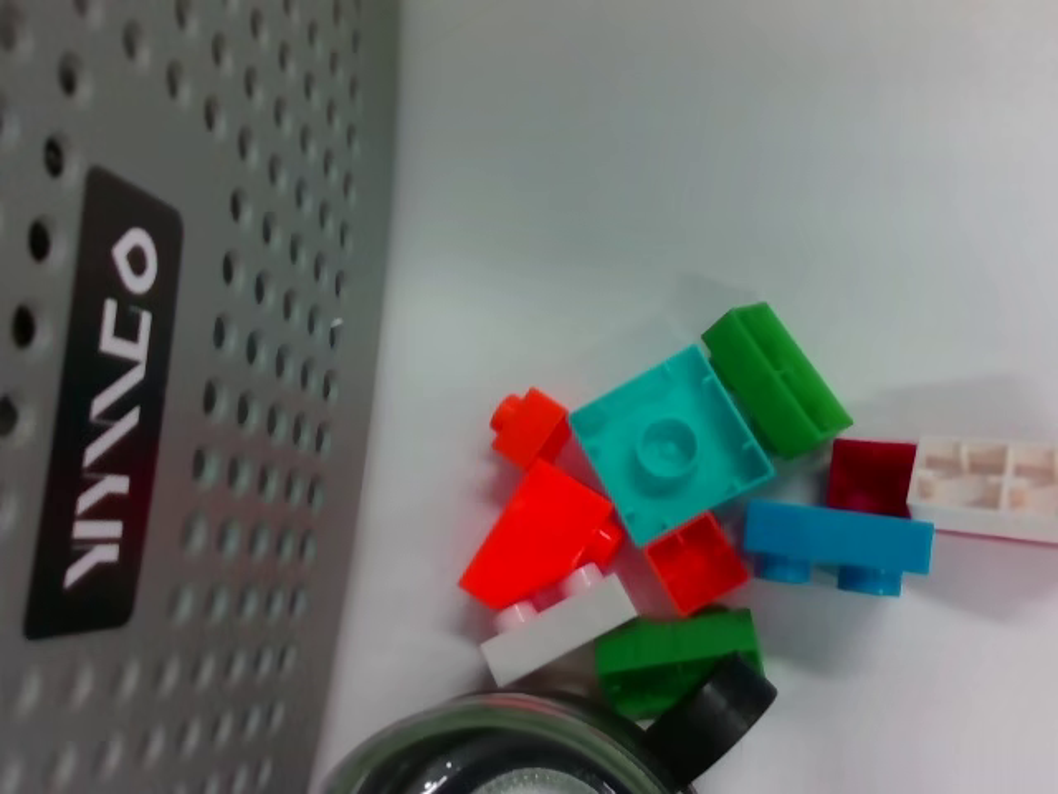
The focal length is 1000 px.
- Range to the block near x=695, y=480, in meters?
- about 0.205 m
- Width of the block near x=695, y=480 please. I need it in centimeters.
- about 3.1 cm
